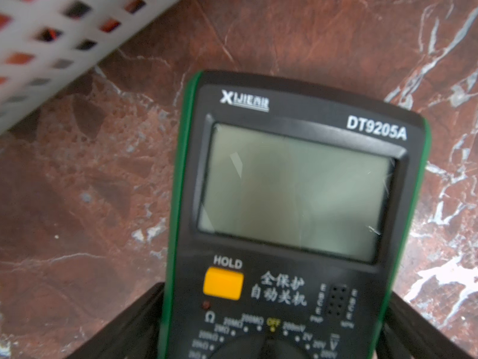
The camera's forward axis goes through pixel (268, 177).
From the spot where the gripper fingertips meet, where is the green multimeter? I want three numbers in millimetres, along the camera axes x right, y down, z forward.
(11, -56, -27)
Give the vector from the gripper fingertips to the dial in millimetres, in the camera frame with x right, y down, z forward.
(-3, 2, -27)
